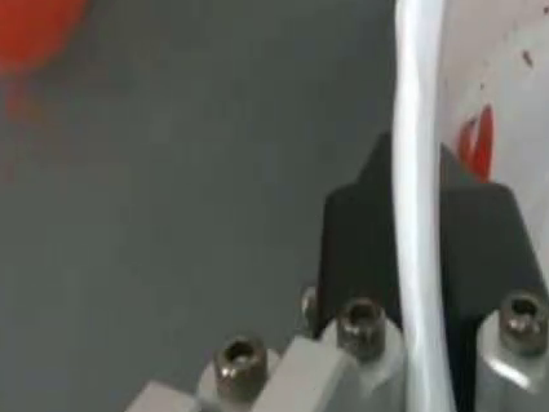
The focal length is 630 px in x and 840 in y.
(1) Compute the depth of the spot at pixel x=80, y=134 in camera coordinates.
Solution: 21.7 cm
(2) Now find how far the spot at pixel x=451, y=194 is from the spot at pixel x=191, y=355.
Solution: 10.9 cm
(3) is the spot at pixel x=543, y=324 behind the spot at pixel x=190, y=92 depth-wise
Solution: no
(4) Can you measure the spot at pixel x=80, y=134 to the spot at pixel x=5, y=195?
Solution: 2.6 cm
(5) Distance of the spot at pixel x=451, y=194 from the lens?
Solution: 11.6 cm
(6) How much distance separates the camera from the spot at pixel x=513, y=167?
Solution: 17.3 cm
